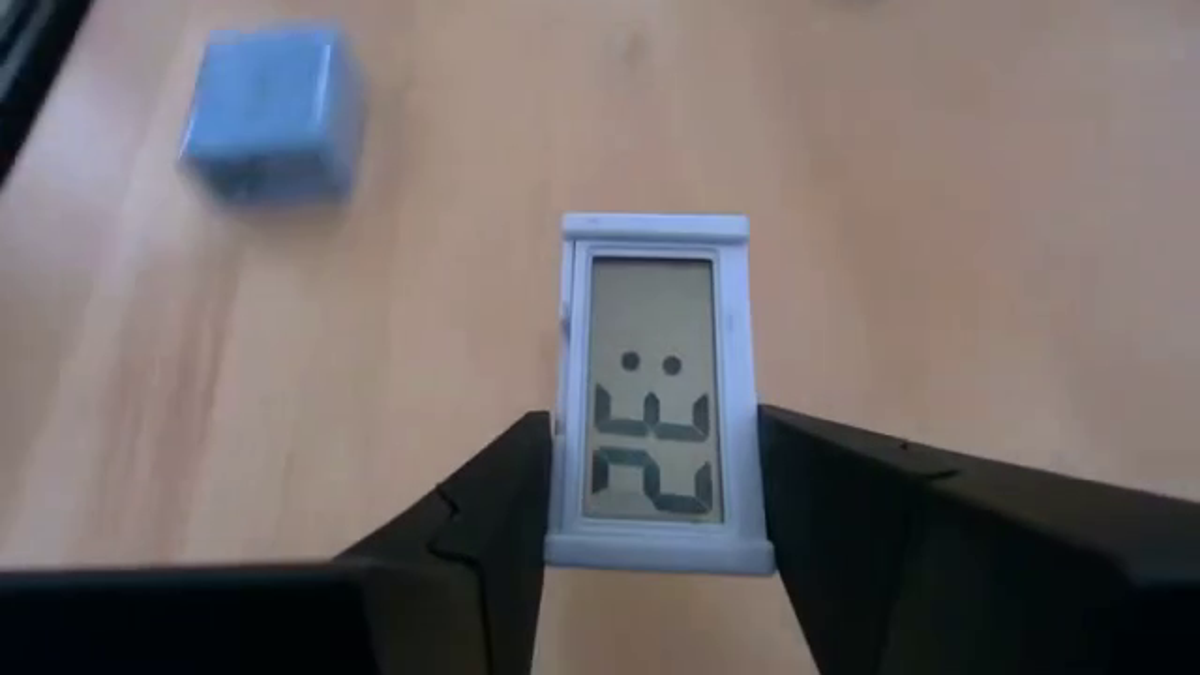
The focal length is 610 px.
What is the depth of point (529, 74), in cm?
22.8
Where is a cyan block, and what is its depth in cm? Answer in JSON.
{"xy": [272, 137], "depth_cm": 18.2}
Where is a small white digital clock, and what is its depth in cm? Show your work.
Position in the image: (657, 484)
Edges: (659, 569), (666, 217)
Apparent size = √((666 - 659)² + (569 - 217)²) = 352 px
True size ≈ 6.0 cm
Distance from the camera = focal length × true size / apparent size = 610 × 6.0 / 352 = 10.4 cm
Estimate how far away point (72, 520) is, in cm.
15.5
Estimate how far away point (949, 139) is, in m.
0.21
